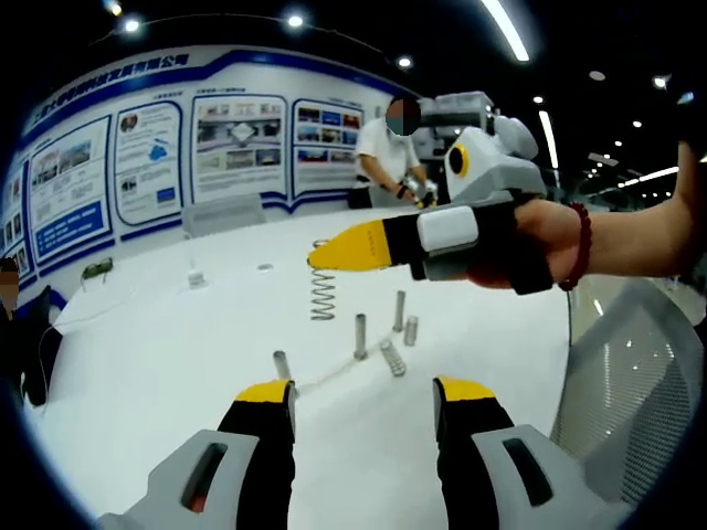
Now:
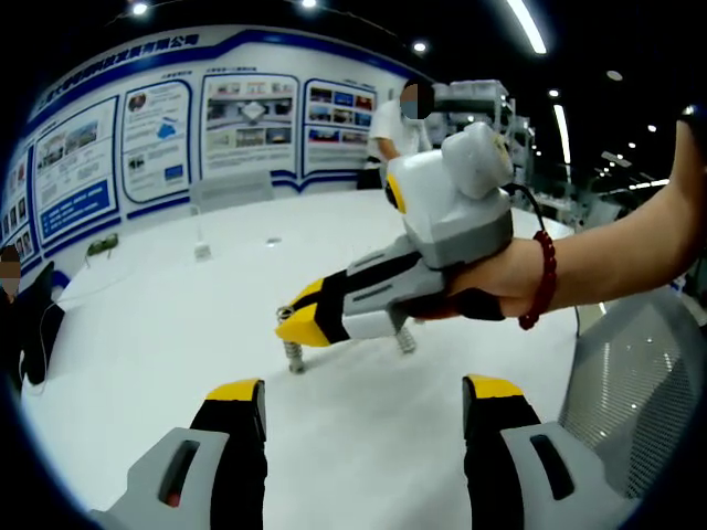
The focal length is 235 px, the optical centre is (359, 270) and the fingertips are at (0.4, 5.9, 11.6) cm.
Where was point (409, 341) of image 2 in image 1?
[399, 365]
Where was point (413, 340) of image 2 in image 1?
[403, 364]
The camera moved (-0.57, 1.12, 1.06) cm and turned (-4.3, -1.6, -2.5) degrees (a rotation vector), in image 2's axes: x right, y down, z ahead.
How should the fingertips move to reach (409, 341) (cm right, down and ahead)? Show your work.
Match in image 1: (399, 365)
Lens distortion: small
Corrected for the turn = (399, 365) rotated by (4.3, 1.6, 2.5) degrees = (401, 347)
Parallax in x = 401 − 409 = -8 px, too small to triangulate
Depth ≈ 24.3 cm
Right of the camera ≈ 5.4 cm
Down from the camera ≈ 7.7 cm
Offset = (right, down, depth) − fingertips = (5.4, 7.7, 24.3) − (0.4, 5.9, 11.6) = (5.0, 1.8, 12.7) cm
Between the fingers? no
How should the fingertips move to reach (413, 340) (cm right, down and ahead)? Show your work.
Match in image 1: (403, 364)
Lens distortion: small
Corrected for the turn = (403, 364) rotated by (4.3, 1.6, 2.5) degrees = (405, 346)
Parallax in x = 405 − 413 = -8 px, too small to triangulate
Depth ≈ 24.4 cm
Right of the camera ≈ 6.0 cm
Down from the camera ≈ 7.7 cm
Offset = (right, down, depth) − fingertips = (6.0, 7.7, 24.4) − (0.4, 5.9, 11.6) = (5.6, 1.8, 12.8) cm
Between the fingers? no
